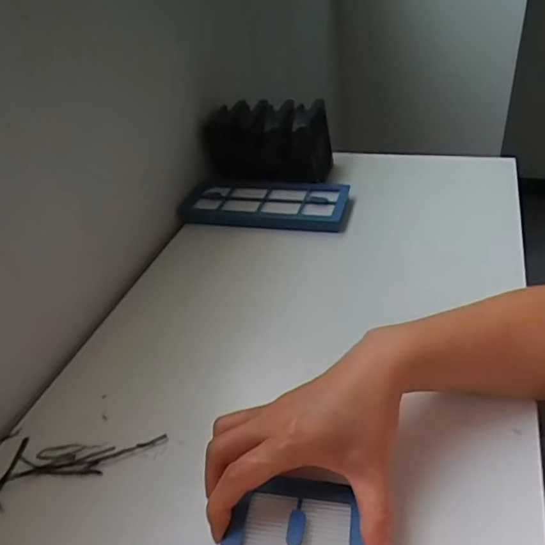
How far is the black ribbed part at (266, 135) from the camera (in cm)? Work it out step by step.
Edge pixels: (202, 142), (330, 140)
Actual size ≈ 17.6 cm
Size in the image = √((330 - 202)² + (142 - 140)²) = 128 px
Focal length ≈ 490 px
Depth = focal length · actual size / size in the image = 490 · 17.6 / 128 = 67.4 cm
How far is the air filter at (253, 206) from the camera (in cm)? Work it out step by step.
Edge pixels: (180, 204), (346, 208)
Actual size ≈ 21.4 cm
Size in the image = √((346 - 180)² + (208 - 204)²) = 166 px
Depth = focal length · actual size / size in the image = 490 · 21.4 / 166 = 63.2 cm
